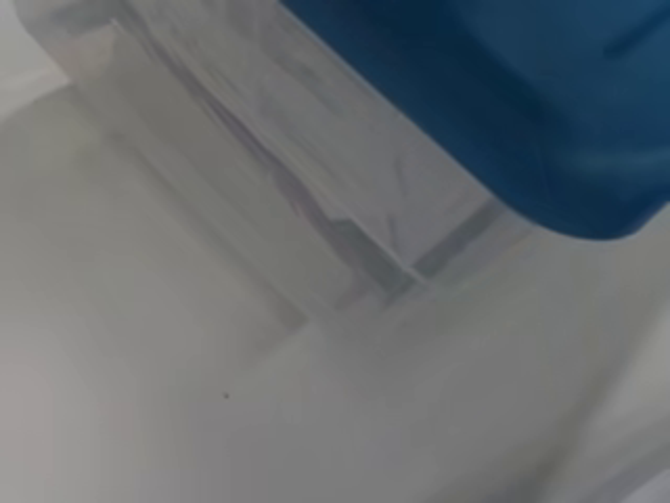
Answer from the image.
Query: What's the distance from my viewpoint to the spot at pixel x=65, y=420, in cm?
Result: approximately 27.4 cm
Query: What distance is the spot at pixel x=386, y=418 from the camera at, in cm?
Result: approximately 31.5 cm
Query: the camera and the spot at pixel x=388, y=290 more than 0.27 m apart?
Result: yes
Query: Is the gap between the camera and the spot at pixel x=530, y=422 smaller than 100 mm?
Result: no
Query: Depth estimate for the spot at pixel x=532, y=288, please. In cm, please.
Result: approximately 37.9 cm
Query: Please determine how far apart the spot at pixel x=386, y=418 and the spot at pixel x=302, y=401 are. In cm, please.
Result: approximately 4.3 cm
